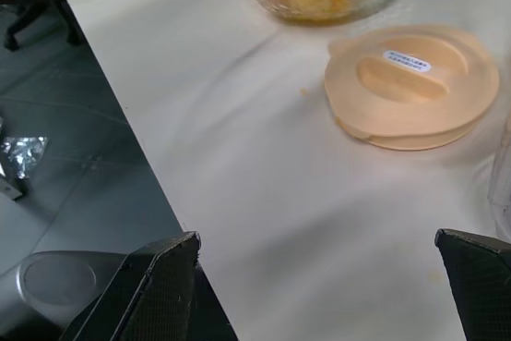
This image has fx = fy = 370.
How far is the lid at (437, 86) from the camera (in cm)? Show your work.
Physical span ≈ 12.8 cm
Endpoints: (326, 86), (498, 86)
Apparent span = 498 - 326 = 172 px
Distance from the camera = focal length · physical span / apparent span = 370 · 12.8 / 172 = 27.5 cm
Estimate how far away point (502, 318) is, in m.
0.072
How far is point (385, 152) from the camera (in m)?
0.268
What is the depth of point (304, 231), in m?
0.240
